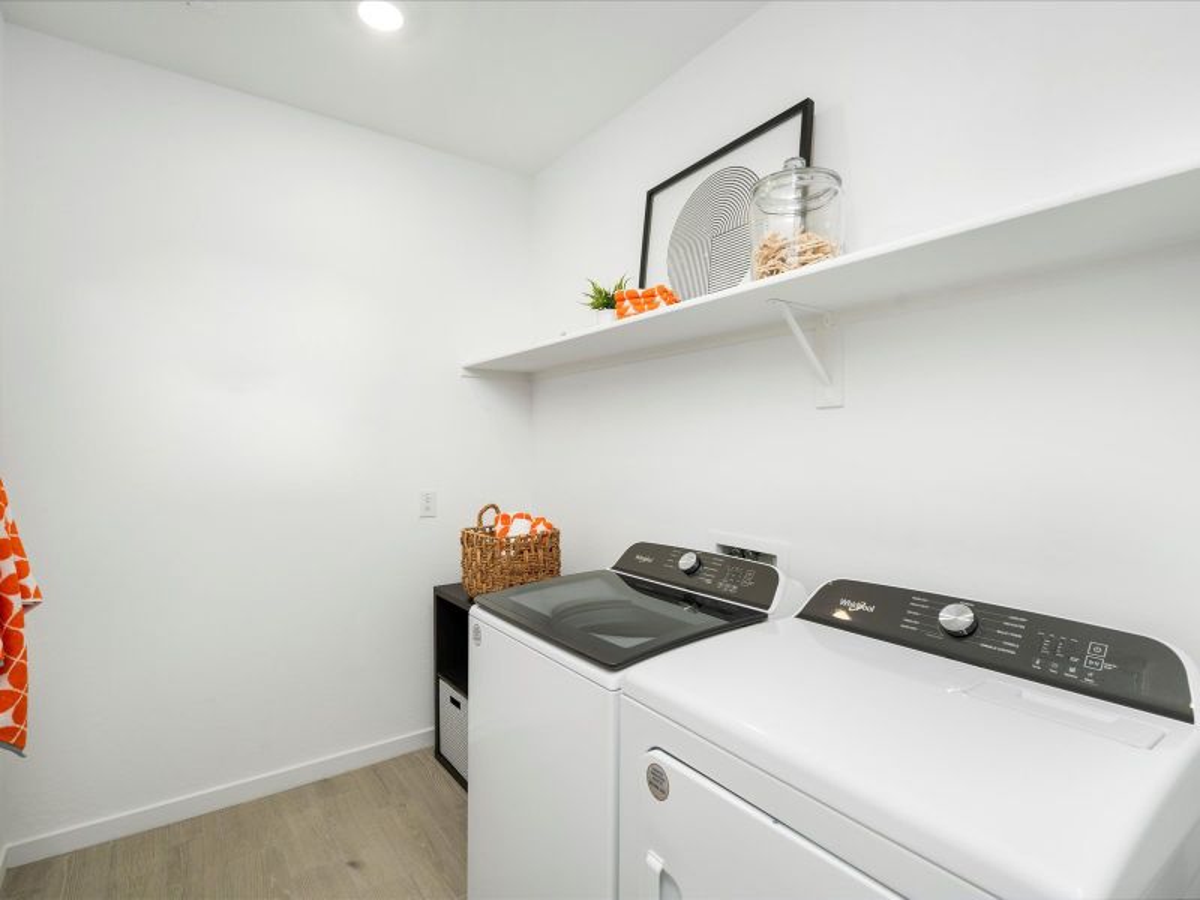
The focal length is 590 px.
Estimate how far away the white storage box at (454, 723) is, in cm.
229.5
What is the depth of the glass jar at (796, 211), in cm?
135.2
